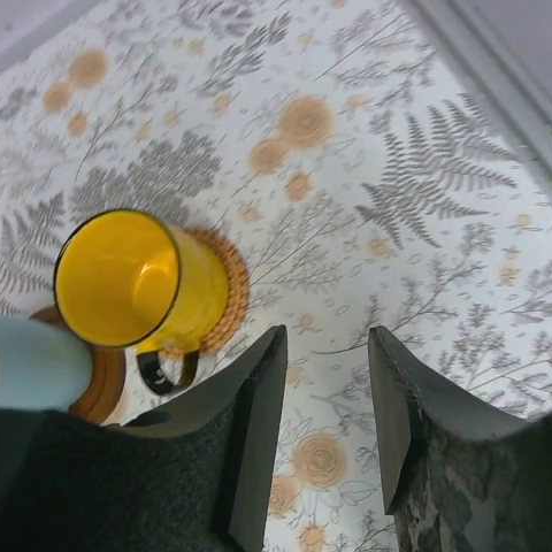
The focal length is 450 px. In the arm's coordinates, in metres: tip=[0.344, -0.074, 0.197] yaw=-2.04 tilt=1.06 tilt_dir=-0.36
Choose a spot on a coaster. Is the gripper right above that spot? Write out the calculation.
Coaster: pixel (93, 407)
Where the gripper would land: (377, 350)
Offset right in the image ~ -0.224 m
Offset up in the image ~ -0.045 m
Image right, in the arm's axes = (cos(yaw), sin(yaw)) = (cos(-2.04), sin(-2.04)) = (-0.452, -0.892)
Image up, in the arm's axes = (-sin(yaw), cos(yaw)) = (0.892, -0.452)
Move = offset right * image right + offset up * image up = -0.224 * (-0.452, -0.892) + (-0.045) * (0.892, -0.452) = (0.061, 0.220) m
New position = tip + move = (0.344, -0.074) + (0.061, 0.220) = (0.405, 0.146) m
Length of the move = sqrt(0.061**2 + 0.220**2) = 0.228 m
Lined up (within 0.02 m)? 0.228 >= 0.02, so no
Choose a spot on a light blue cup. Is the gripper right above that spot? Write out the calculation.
Light blue cup: pixel (17, 362)
Where the gripper would land: (377, 350)
Offset right in the image ~ -0.216 m
Offset up in the image ~ -0.010 m
Image right, in the arm's axes = (cos(yaw), sin(yaw)) = (cos(-2.04), sin(-2.04)) = (-0.452, -0.892)
Image up, in the arm's axes = (-sin(yaw), cos(yaw)) = (0.892, -0.452)
Move = offset right * image right + offset up * image up = -0.216 * (-0.452, -0.892) + (-0.010) * (0.892, -0.452) = (0.089, 0.197) m
New position = tip + move = (0.344, -0.074) + (0.089, 0.197) = (0.433, 0.123) m
Length of the move = sqrt(0.089**2 + 0.197**2) = 0.216 m
Lined up (within 0.02 m)? 0.216 >= 0.02, so no
